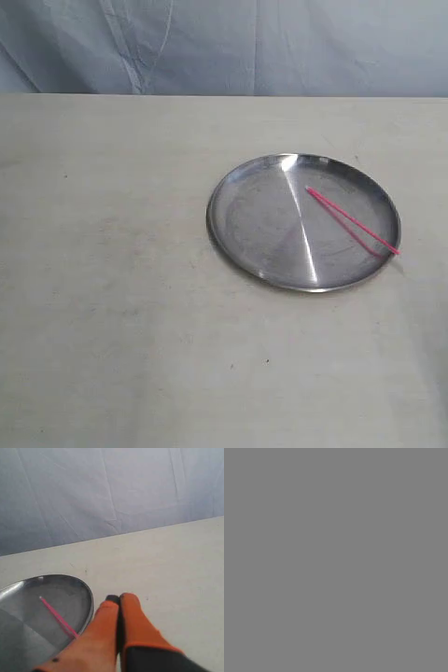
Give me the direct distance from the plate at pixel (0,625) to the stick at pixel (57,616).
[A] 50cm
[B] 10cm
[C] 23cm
[B]
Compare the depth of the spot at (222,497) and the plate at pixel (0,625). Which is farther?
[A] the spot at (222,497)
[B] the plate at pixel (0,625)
[A]
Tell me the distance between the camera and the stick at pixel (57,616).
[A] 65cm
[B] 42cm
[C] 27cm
[B]
